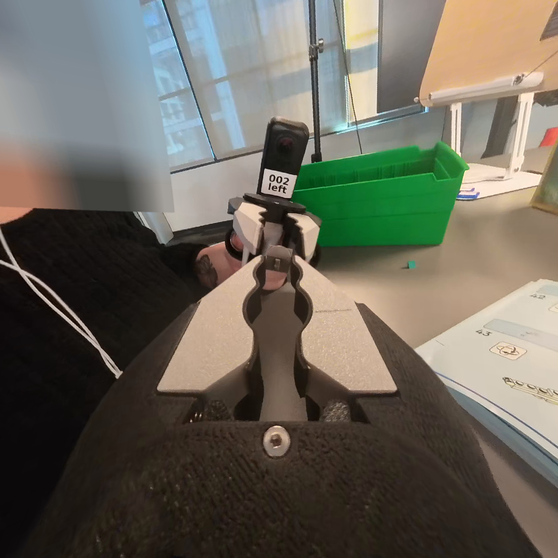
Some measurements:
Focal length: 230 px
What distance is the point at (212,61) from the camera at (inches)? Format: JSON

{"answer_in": 90.3}

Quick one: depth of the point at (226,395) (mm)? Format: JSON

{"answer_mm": 68}

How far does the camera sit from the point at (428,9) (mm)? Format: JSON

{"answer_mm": 994}

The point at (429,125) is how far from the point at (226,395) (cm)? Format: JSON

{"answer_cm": 318.1}

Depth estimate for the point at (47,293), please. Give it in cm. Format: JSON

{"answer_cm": 16.3}

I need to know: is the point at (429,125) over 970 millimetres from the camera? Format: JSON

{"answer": true}

